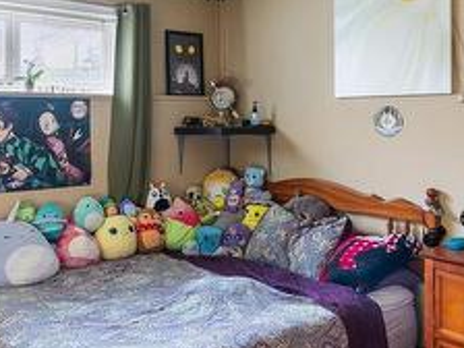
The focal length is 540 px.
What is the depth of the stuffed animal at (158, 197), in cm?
371.9
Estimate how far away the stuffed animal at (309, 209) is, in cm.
340.4
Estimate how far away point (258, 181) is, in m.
3.830
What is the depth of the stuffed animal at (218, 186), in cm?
395.8
